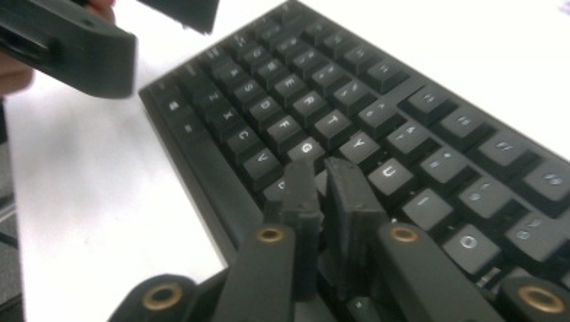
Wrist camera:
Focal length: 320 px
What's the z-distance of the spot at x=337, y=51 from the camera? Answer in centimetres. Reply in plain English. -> Seen from the camera, the spot at x=337, y=51 lies at a depth of 17.9 cm.
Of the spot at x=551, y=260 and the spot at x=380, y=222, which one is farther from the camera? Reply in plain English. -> In this photo, of the spot at x=380, y=222 and the spot at x=551, y=260, the more distant one is the spot at x=551, y=260.
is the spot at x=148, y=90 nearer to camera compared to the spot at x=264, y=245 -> No.
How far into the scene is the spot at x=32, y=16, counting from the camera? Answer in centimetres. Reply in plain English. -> The depth of the spot at x=32, y=16 is 8.4 cm.
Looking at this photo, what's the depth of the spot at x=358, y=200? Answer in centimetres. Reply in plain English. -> The estimated depth of the spot at x=358, y=200 from the camera is 7.7 cm.
